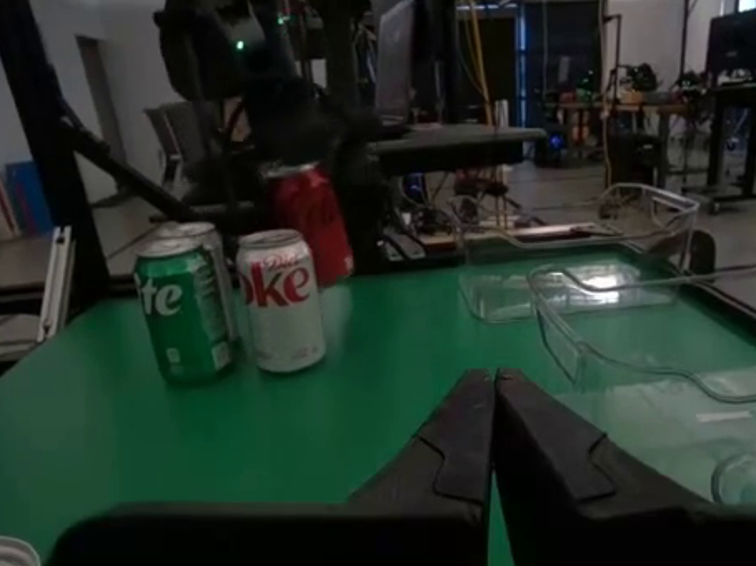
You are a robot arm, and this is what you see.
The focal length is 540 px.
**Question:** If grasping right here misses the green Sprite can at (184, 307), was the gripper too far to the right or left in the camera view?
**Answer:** right

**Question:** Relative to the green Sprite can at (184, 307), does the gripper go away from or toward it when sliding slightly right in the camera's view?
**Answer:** away from

